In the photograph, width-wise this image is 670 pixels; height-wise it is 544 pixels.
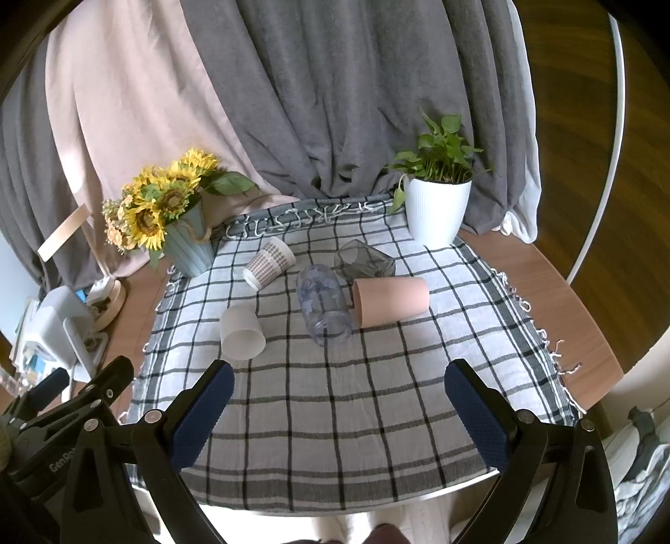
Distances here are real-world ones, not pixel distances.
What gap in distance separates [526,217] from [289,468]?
2.263ft

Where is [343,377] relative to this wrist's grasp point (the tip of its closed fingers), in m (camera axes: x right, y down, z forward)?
(0.005, 0.089, 0.213)

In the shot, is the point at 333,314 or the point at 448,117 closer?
the point at 333,314

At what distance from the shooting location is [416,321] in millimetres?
394

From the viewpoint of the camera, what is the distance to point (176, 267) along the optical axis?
1.740 feet

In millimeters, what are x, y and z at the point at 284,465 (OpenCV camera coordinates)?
(-67, 220, 257)

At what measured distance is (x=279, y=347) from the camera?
0.389m

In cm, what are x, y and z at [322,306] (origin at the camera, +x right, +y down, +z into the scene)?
(-2.3, 2.7, 36.0)

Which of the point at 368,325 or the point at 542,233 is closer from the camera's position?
the point at 368,325

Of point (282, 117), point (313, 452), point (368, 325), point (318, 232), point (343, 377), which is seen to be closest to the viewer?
point (313, 452)

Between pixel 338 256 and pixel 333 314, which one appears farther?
pixel 338 256

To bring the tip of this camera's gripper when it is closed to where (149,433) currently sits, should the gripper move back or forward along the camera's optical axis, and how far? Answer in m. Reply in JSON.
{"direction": "back", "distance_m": 0.076}

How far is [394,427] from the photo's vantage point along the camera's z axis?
28.1 centimetres

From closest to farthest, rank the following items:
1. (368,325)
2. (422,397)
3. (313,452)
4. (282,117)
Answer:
(313,452) → (422,397) → (368,325) → (282,117)

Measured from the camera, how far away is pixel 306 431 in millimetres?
290

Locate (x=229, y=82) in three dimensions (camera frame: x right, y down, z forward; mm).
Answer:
(-227, -428, 374)

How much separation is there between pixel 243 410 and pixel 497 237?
2.072 ft

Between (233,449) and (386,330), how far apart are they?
285 millimetres

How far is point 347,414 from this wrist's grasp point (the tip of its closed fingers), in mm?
215

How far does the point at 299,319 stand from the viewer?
0.423 m

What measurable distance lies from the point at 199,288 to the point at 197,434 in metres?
0.514

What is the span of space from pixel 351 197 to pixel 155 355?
22.60 inches

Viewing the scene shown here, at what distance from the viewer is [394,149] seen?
572 millimetres

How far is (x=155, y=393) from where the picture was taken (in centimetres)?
33.2

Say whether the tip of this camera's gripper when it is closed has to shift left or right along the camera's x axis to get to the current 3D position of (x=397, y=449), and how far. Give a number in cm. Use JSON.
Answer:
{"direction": "right", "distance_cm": 6.9}

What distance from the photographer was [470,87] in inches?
13.89

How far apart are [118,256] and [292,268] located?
24.48 inches
